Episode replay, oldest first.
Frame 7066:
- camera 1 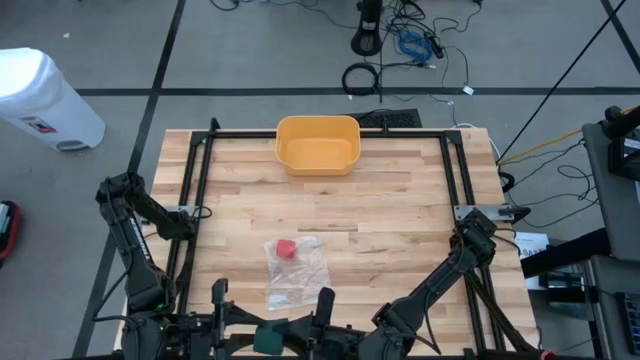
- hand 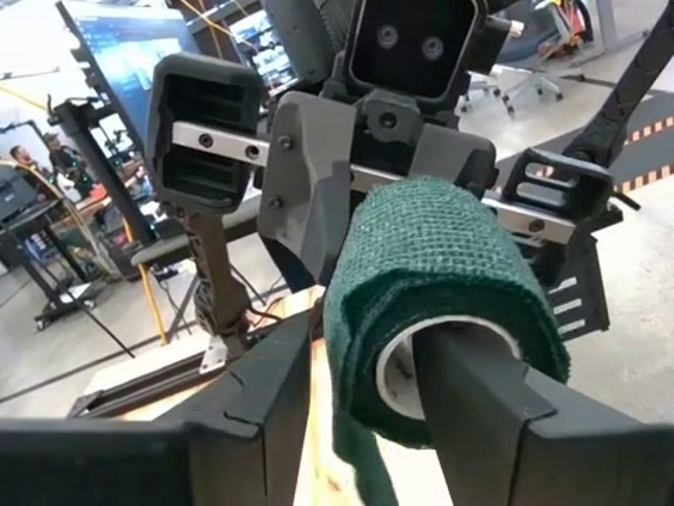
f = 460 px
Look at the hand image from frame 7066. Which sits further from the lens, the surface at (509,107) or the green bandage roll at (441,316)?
That's the surface at (509,107).
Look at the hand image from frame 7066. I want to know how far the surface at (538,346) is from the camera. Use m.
Roughly 0.09 m from the viewpoint.
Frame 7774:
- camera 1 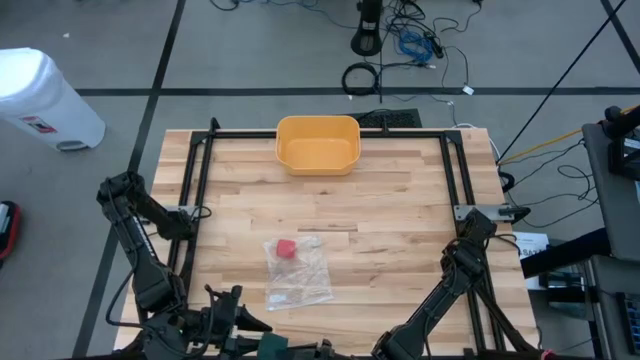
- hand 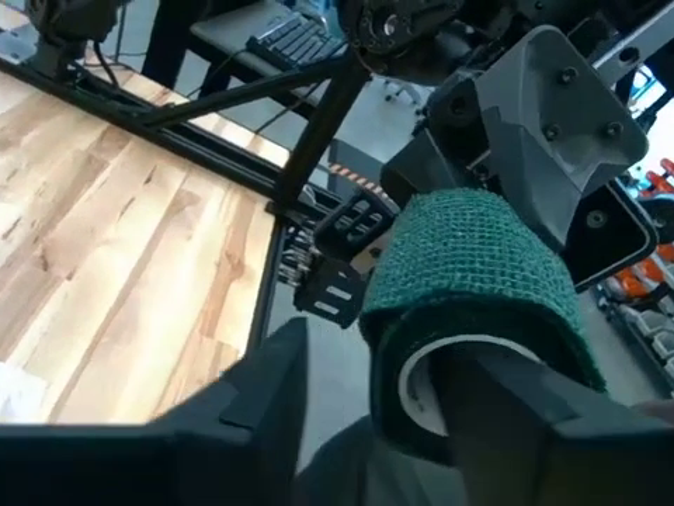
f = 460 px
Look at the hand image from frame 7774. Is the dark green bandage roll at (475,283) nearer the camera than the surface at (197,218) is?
Yep.
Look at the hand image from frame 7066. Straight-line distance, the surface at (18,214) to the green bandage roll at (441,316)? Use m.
It's about 4.21 m.
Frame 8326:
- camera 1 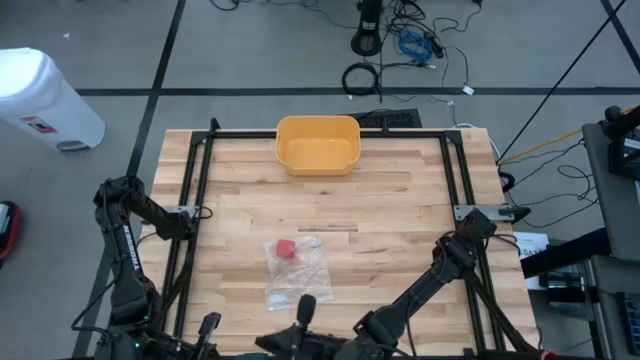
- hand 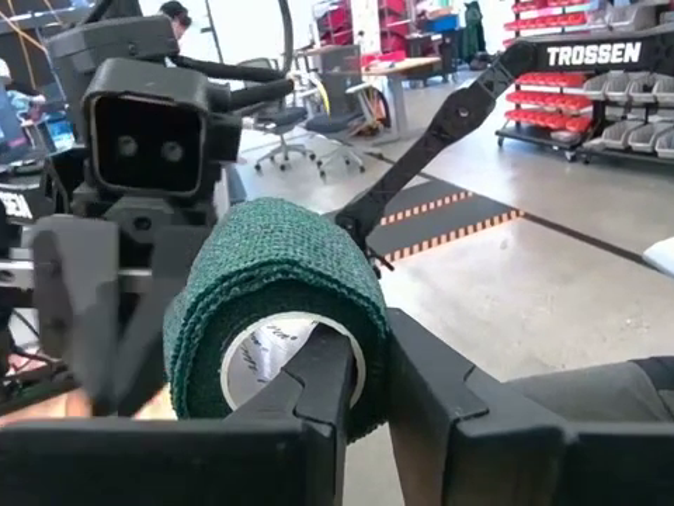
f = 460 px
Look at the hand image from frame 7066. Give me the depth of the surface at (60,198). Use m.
Somewhere near 3.45 m.
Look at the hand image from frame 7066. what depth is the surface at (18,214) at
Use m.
The surface at (18,214) sits about 3.46 m away.
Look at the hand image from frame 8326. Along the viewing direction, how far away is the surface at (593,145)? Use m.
About 3.12 m.
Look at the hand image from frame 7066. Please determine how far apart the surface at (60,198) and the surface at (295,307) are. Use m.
About 3.35 m, straight-line.
